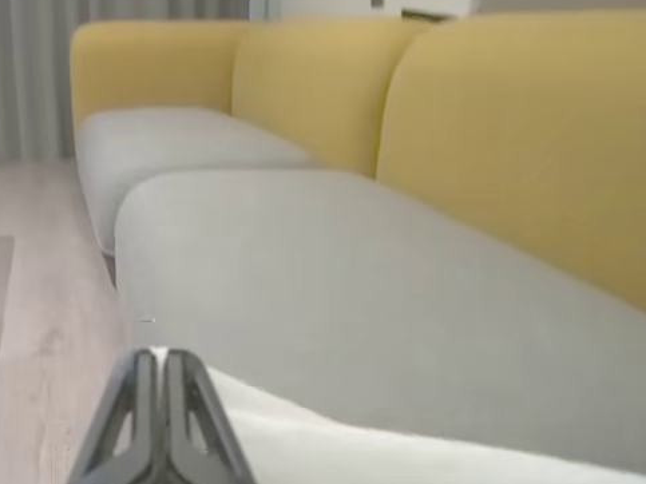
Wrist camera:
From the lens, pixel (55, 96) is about 3.16 m away.
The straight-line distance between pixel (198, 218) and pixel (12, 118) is 2.53 m.
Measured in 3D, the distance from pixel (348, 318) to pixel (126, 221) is 0.68 m.
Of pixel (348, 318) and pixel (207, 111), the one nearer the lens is pixel (348, 318).
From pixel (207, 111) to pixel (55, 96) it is 1.25 m.
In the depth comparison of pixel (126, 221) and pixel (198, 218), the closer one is pixel (198, 218).
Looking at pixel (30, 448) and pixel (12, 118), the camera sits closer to pixel (30, 448).
